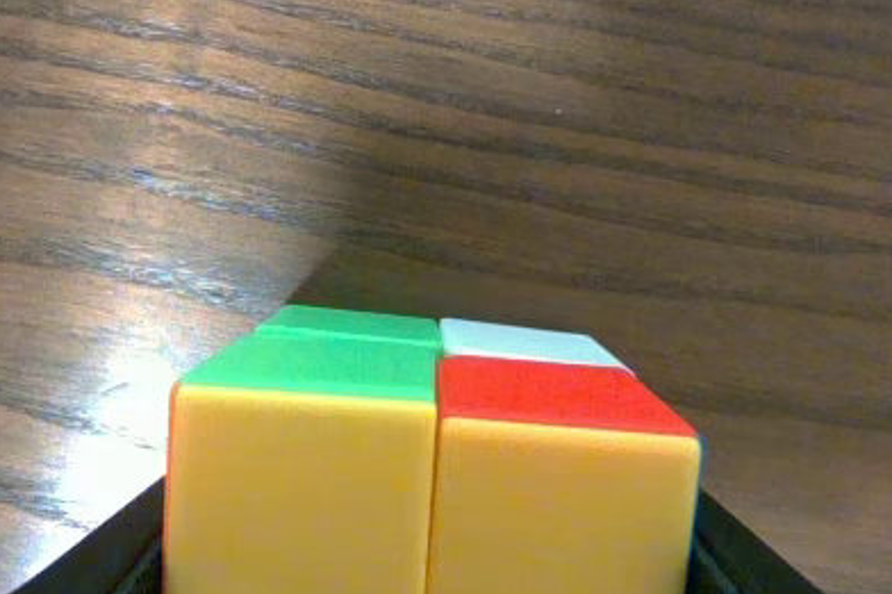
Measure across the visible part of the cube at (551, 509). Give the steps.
True size ≈ 2.4 cm
Opposite edges: (436, 504), (693, 517)
Size in pixels = √((693 − 436)² + (517 − 504)²) = 257 px
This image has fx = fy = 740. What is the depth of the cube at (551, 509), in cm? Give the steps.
Depth = focal length × true size / size in pixels = 740 × 2.4 / 257 = 6.9 cm
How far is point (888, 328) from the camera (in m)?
0.121
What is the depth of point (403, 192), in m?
0.117
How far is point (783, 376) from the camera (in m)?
0.121
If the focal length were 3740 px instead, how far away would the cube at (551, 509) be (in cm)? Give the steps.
Depth = focal length × true size / size in pixels = 3740 × 2.4 / 257 = 34.9 cm
